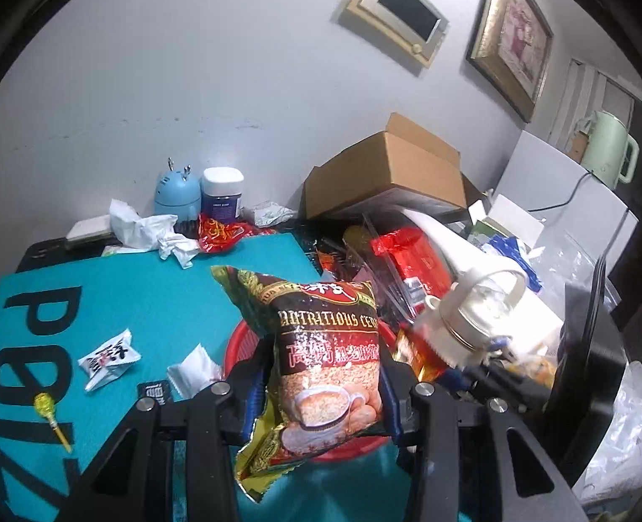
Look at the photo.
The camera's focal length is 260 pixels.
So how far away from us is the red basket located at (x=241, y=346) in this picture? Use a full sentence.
Looking through the camera, the red basket located at (x=241, y=346) is about 21.6 centimeters away.
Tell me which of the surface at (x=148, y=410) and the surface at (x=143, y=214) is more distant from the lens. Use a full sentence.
From the camera's viewpoint, the farther of the surface at (x=148, y=410) and the surface at (x=143, y=214) is the surface at (x=143, y=214).
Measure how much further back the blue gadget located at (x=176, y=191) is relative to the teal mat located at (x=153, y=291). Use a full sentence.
In this image, the blue gadget located at (x=176, y=191) is behind the teal mat located at (x=153, y=291) by roughly 5.5 centimeters.
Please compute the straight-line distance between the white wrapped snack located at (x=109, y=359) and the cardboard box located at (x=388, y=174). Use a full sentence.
The estimated distance from the cardboard box located at (x=388, y=174) to the white wrapped snack located at (x=109, y=359) is 40.2 centimeters.
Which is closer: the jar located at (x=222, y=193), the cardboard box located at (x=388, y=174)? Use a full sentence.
Between the cardboard box located at (x=388, y=174) and the jar located at (x=222, y=193), the nearer to the camera turns out to be the cardboard box.
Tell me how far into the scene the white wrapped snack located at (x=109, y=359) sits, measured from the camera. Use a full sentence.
In camera coordinates, the white wrapped snack located at (x=109, y=359) has a depth of 17.5 centimeters.
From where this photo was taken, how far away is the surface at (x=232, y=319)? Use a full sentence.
The surface at (x=232, y=319) has a depth from the camera of 30.1 centimeters.
